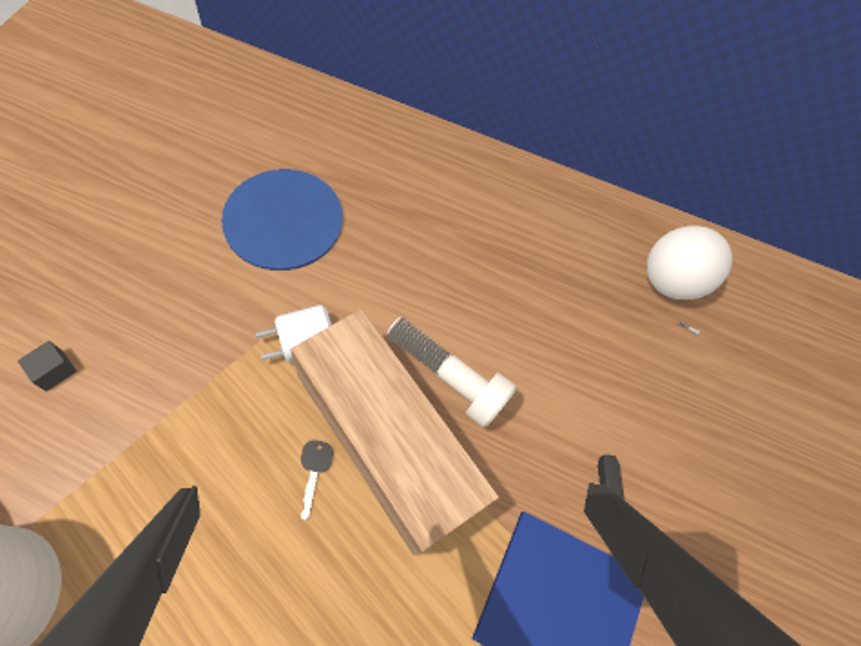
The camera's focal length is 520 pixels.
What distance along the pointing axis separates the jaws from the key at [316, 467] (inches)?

Roughly 8.3 in.

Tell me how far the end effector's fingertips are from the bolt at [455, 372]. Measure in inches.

The gap is 9.9 in.

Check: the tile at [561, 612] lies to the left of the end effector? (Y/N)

N.

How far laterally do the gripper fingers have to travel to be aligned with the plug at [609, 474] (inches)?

That's 6.6 in to the right.

